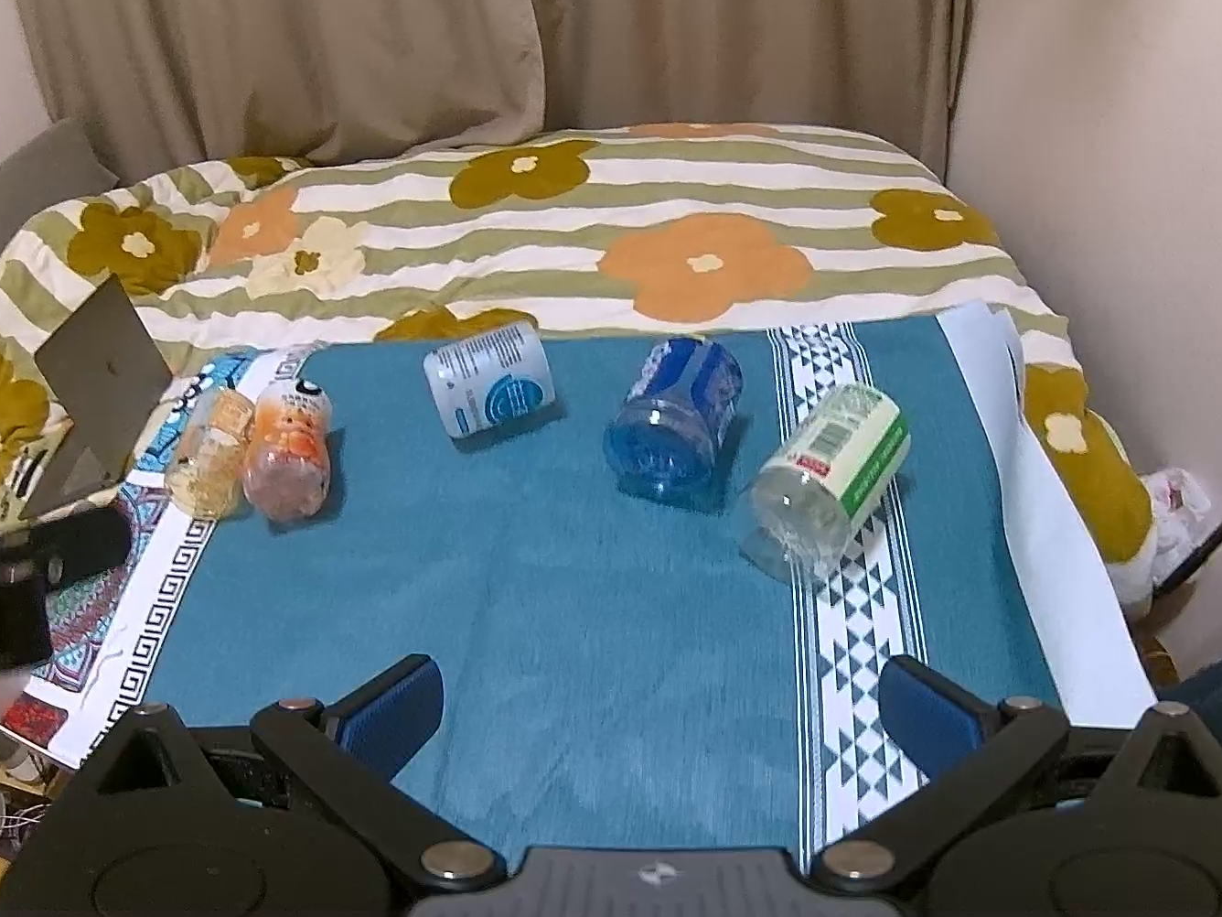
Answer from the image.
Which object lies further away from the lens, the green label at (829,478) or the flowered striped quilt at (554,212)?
The flowered striped quilt lies farther out.

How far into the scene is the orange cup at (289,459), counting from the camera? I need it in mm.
I'd estimate 385 millimeters.

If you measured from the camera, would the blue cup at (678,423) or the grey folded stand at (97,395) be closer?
The nearer one is the blue cup.

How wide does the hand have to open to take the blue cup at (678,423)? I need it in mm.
I'd say 65 millimeters.

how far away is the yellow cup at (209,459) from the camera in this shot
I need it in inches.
I'd estimate 15.5 inches.

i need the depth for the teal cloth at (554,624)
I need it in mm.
Roughly 365 millimeters.

